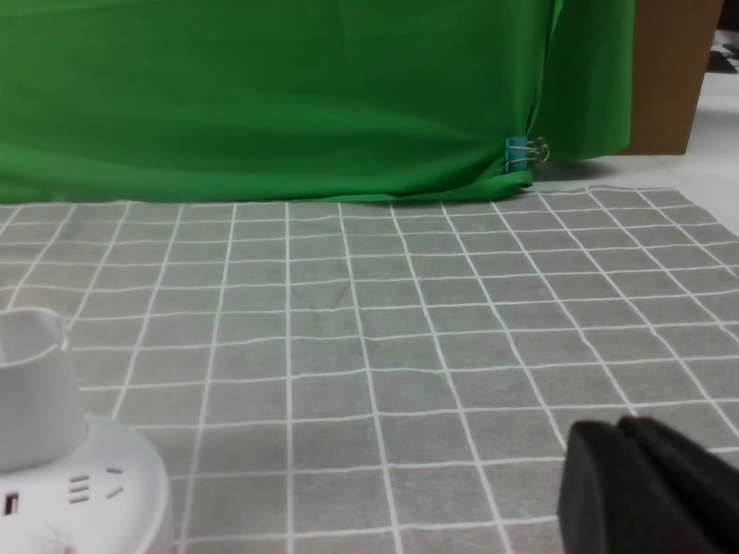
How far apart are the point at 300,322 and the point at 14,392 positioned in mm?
212

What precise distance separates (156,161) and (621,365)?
0.453m

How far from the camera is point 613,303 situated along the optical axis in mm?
509

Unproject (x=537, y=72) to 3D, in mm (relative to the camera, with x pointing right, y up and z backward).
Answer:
(155, 189, -652)

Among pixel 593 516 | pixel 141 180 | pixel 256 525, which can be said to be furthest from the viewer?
pixel 141 180

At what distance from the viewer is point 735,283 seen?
21.18 inches

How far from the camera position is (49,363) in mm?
296

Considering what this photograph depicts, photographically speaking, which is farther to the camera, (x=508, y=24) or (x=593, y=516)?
(x=508, y=24)

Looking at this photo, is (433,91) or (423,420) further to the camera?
(433,91)

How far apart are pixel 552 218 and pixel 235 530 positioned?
1.412 ft

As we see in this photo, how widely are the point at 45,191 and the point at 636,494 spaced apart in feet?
2.182

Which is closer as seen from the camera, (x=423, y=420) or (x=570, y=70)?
(x=423, y=420)

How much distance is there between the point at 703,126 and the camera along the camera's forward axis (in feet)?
2.962

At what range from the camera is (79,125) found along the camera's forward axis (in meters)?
0.643

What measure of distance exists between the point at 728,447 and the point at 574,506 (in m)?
0.334

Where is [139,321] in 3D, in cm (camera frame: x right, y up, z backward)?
(-15.7, -3.0, -47.7)

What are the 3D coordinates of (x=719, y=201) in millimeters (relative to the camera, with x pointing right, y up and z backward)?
(337, 73, -682)

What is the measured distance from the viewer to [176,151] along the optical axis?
0.658 meters

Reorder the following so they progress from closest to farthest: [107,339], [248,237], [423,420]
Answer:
[423,420] → [107,339] → [248,237]

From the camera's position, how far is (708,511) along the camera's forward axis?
0.085 meters

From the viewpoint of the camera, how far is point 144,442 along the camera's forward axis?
0.332 meters

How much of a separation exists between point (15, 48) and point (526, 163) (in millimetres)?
474

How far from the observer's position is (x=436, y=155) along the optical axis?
674 millimetres
